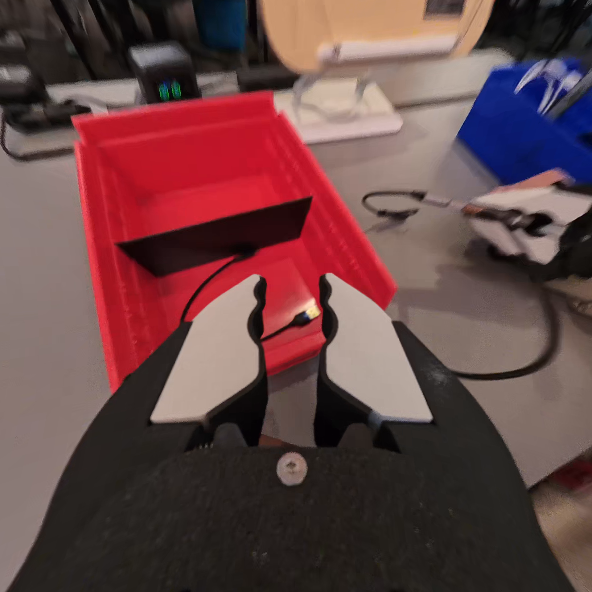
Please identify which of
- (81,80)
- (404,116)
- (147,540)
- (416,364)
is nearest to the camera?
(147,540)

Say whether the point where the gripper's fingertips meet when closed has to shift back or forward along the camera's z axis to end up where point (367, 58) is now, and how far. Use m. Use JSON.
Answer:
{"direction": "forward", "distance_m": 0.170}

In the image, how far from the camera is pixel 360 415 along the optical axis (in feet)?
0.21

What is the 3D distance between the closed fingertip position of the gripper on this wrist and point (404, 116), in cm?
52.2

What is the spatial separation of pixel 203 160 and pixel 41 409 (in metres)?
0.32

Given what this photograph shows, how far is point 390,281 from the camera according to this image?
0.664 ft

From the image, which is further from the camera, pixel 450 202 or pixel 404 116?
pixel 404 116

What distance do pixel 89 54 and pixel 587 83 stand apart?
2.38m

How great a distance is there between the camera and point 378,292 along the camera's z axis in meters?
0.22

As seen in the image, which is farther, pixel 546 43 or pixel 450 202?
pixel 546 43

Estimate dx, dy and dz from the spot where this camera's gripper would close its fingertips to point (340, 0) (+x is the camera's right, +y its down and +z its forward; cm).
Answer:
(5.3, -32.9, 14.2)

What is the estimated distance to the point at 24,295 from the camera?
0.27 m

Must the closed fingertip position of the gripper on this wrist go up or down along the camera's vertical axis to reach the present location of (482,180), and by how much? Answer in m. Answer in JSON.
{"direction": "up", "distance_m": 0.187}

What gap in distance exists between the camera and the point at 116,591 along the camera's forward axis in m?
0.04

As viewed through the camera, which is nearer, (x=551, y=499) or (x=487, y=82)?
(x=551, y=499)

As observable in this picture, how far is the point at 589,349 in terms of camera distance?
0.31m

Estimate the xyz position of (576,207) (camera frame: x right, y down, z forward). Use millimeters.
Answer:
(260, -82, 231)

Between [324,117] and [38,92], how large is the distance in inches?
17.72

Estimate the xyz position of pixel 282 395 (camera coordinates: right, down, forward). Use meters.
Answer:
(-0.014, 0.102, 0.254)

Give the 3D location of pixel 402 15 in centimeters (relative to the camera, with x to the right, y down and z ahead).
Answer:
(13.6, -35.7, 31.6)

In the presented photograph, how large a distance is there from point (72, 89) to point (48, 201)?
0.805 ft

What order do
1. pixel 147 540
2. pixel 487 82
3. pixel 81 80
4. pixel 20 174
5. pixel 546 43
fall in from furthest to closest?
pixel 546 43 > pixel 81 80 > pixel 487 82 > pixel 20 174 > pixel 147 540

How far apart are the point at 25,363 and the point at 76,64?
2207 millimetres

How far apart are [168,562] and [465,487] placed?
0.06 meters

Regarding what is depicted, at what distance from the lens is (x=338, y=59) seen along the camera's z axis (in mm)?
302

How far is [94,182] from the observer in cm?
23.4

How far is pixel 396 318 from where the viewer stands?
0.990 ft
